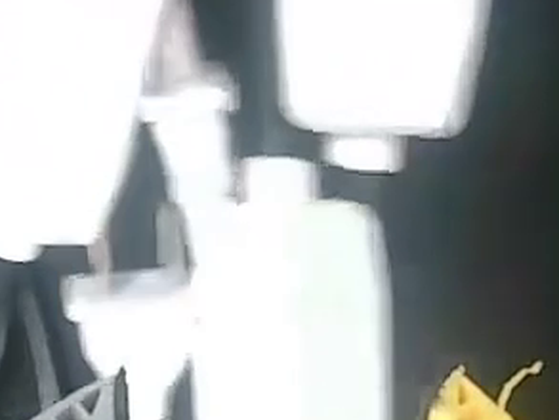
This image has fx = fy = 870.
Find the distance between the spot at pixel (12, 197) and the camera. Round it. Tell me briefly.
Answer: The scene depth at the spot at pixel (12, 197) is 13cm.
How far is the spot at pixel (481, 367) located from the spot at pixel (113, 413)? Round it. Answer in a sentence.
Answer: Going straight from the spot at pixel (481, 367) to the spot at pixel (113, 413) covers 8cm.
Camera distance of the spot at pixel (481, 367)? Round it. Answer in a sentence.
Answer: The range from the camera to the spot at pixel (481, 367) is 16cm.
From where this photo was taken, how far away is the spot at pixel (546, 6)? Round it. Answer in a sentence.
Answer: The spot at pixel (546, 6) lies at roughly 15cm from the camera.
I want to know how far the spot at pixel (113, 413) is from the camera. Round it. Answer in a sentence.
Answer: From where the picture was taken, the spot at pixel (113, 413) is about 11cm away.
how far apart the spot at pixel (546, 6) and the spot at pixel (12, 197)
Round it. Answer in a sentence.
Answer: The spot at pixel (546, 6) and the spot at pixel (12, 197) sit about 9cm from each other.
